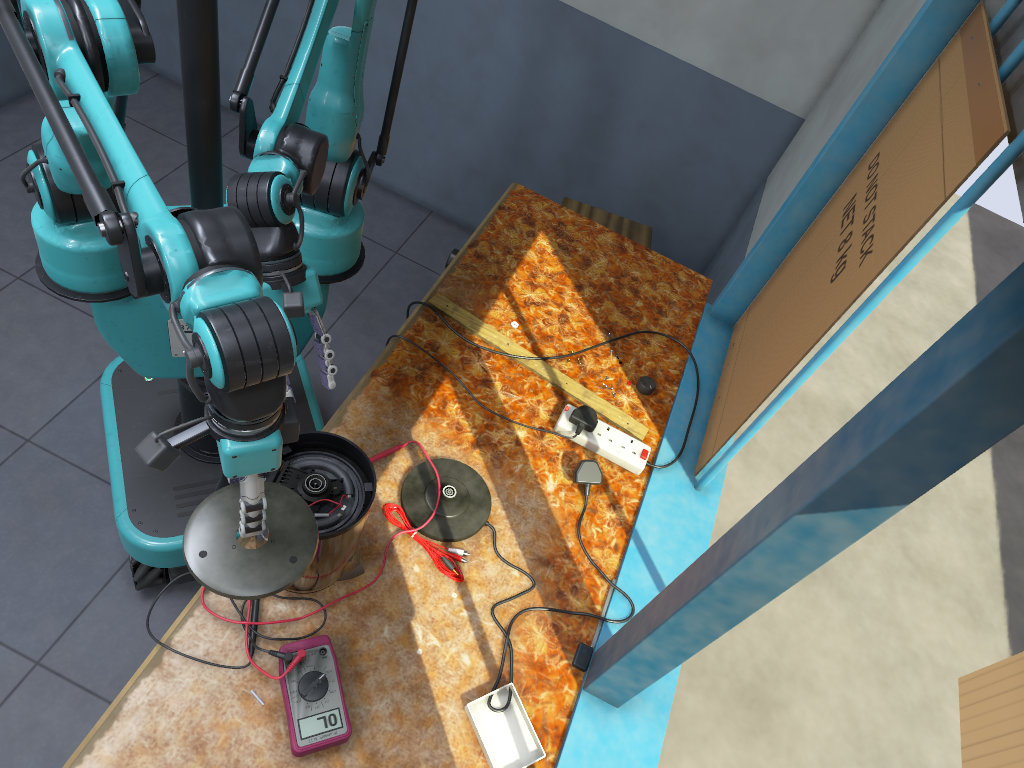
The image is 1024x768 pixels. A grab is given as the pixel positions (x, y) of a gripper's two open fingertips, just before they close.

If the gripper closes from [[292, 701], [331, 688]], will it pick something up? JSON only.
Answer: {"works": false, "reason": "too_narrow"}

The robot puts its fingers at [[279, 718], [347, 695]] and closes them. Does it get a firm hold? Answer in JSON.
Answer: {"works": true}

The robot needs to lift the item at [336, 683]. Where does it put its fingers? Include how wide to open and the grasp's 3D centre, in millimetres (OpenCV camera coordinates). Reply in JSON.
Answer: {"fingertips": [[276, 705], [347, 684]], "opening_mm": 90, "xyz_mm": [-256, 399, 935]}

